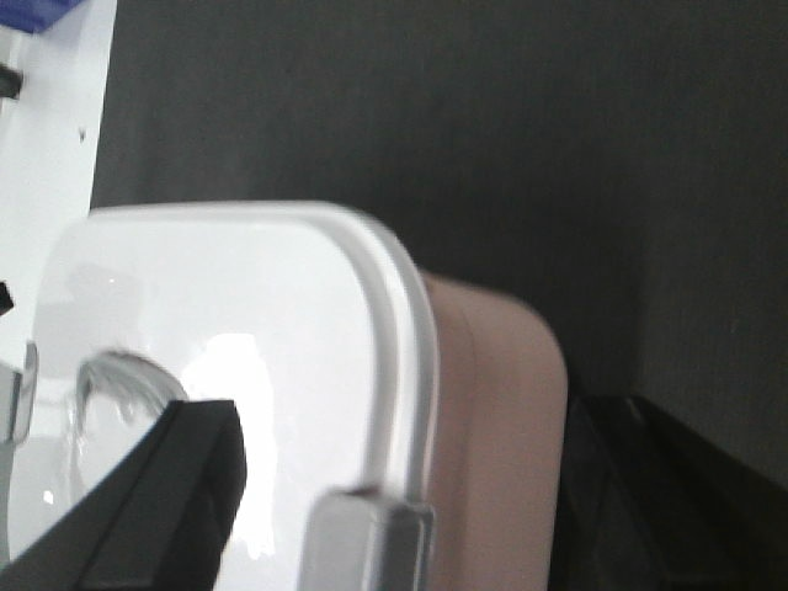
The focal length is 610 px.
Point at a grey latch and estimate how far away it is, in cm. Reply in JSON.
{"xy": [369, 542], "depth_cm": 13.2}
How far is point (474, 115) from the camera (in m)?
0.350
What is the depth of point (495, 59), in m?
0.345
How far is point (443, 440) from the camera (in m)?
0.164
